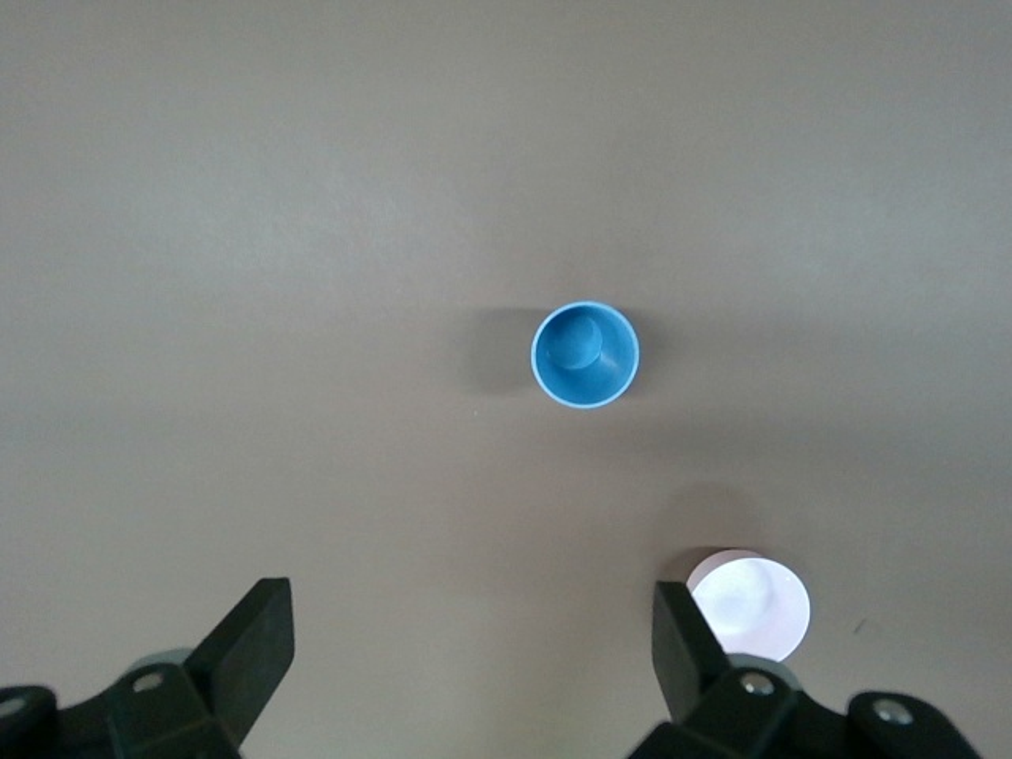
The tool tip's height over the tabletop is 42 centimeters.
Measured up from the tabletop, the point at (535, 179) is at 0 centimeters.
